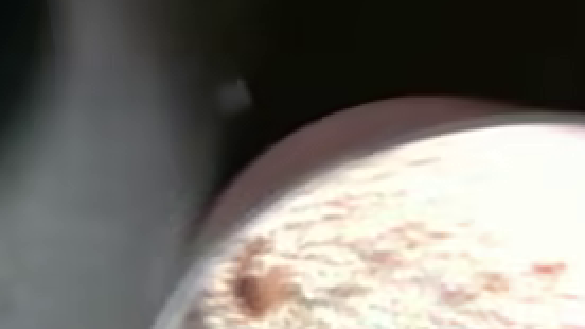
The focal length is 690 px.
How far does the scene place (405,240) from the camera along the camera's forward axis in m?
0.168

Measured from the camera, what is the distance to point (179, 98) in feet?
0.501

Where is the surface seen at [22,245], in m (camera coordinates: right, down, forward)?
(-0.066, 0.020, 0.159)

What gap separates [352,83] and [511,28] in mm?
36

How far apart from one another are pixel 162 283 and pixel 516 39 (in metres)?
0.099

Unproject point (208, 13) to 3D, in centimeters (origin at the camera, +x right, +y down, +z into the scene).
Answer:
(-1.8, -3.2, 14.7)

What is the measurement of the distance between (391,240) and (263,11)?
61 millimetres

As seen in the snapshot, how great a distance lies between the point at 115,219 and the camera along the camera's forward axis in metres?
0.161

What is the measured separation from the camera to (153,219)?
6.40 inches

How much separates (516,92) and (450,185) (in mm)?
26

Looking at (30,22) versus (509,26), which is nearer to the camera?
(30,22)

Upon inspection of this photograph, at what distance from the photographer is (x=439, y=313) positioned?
17.5 cm

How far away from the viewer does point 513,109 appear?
0.169 metres

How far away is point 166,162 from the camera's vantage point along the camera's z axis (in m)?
0.158

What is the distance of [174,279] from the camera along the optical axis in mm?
170

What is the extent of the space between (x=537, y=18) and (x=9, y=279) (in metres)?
0.136

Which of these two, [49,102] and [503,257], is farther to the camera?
[503,257]

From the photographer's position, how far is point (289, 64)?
155 millimetres

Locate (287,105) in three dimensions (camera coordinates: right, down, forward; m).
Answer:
(-0.002, -0.013, 0.158)
